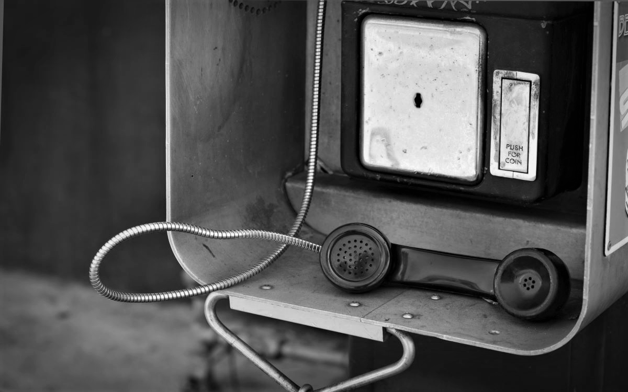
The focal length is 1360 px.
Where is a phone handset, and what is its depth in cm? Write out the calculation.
Position in the image: (448, 272)
Opposite edges: (321, 253), (568, 289)
Size in the image = sqrt((568 - 321)**2 + (289 - 253)**2) = 250 px
Actual size ~ 21.4 cm
Depth = focal length * actual size / size in the image = 1360 * 21.4 / 250 = 116.4 cm
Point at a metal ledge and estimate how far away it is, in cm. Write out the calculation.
Position in the image: (391, 309)
Opposite edges: (220, 291), (567, 334)
Size in the image = sqrt((567 - 220)**2 + (334 - 291)**2) = 350 px
Actual size ~ 29.4 cm
Depth = focal length * actual size / size in the image = 1360 * 29.4 / 350 = 114.2 cm
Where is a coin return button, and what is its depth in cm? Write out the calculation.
Position in the image: (514, 124)
Opposite edges: (514, 71), (514, 178)
Size in the image = 178 - 71 = 107 px
Actual size ~ 9.0 cm
Depth = focal length * actual size / size in the image = 1360 * 9.0 / 107 = 114.4 cm
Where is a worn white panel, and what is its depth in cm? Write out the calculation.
Position in the image: (439, 91)
Opposite edges: (414, 18), (430, 175)
Size in the image = sqrt((430 - 414)**2 + (175 - 18)**2) = 158 px
Actual size ~ 13.8 cm
Depth = focal length * actual size / size in the image = 1360 * 13.8 / 158 = 118.8 cm
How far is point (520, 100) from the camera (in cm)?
113.2
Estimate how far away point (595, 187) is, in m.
1.039
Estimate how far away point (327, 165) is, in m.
1.380
